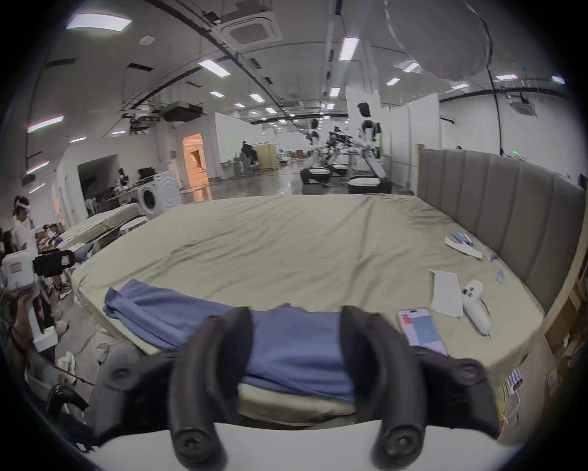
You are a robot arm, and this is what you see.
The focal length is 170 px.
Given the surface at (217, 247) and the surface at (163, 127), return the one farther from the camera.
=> The surface at (163, 127)
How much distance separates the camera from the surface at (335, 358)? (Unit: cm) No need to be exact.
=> 21 cm
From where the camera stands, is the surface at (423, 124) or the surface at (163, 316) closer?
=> The surface at (163, 316)
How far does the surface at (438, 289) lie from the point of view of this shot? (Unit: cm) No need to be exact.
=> 29 cm
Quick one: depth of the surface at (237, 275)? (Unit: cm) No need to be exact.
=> 43 cm
